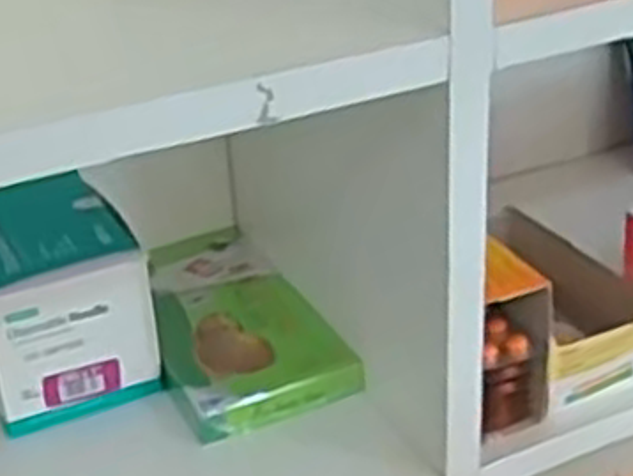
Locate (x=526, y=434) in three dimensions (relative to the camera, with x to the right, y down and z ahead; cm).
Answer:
(10.5, 9.9, 59.3)

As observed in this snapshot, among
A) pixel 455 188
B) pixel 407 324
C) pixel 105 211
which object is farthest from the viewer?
pixel 105 211

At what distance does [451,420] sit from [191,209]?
0.883 feet

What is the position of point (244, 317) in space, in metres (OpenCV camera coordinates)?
(-0.039, 0.044, 0.650)

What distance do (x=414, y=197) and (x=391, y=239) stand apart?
4.2 centimetres

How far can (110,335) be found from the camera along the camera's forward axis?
1.968ft

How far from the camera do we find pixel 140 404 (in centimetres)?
63.3

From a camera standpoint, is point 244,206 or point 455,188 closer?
point 455,188

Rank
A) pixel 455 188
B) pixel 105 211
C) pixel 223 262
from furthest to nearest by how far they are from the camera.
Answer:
pixel 223 262 > pixel 105 211 > pixel 455 188

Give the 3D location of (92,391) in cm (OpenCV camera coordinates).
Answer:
(-11.5, 7.9, 60.6)

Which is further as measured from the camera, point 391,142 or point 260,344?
point 260,344

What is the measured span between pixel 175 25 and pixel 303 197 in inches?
4.81

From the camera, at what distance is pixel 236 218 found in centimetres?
74.0

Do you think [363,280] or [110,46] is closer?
[363,280]

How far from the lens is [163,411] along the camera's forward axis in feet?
2.081

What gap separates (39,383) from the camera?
0.591 metres

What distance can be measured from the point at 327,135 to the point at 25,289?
0.163 metres

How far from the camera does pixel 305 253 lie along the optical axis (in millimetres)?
661

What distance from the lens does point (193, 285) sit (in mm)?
676

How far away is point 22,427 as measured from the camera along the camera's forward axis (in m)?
0.601

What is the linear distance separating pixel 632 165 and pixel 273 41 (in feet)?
1.010

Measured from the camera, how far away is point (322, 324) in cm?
64.5

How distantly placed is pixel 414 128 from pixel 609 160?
0.401m
